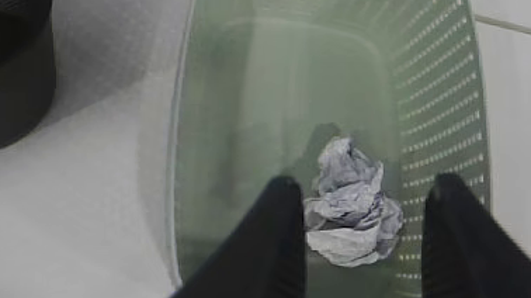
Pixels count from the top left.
**Question:** Please report the distance between the lens and the waste paper at <350, 219>. Round it.
**Answer:** 36 cm

**Question:** Measure how far the waste paper at <350, 219> sits above or below the gripper's centerline in the wrist view. Round it.
**Answer:** down 16 cm

